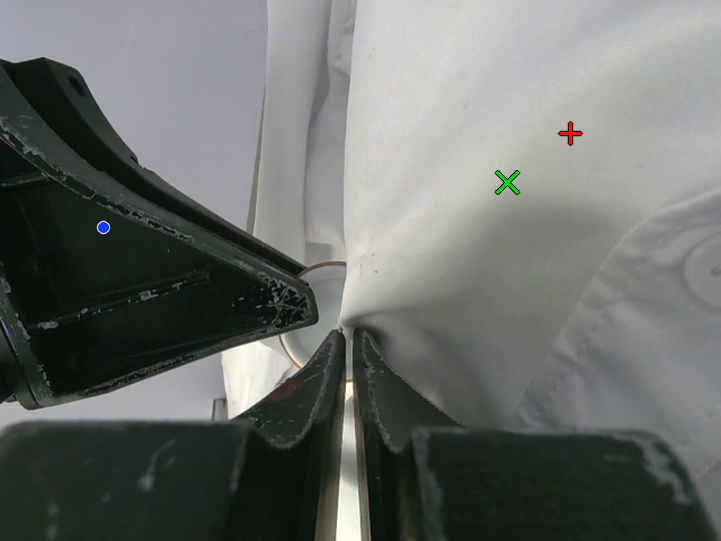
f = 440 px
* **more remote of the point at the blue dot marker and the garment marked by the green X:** the point at the blue dot marker
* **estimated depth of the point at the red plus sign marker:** 8 cm
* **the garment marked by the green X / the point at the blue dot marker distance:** 11 cm
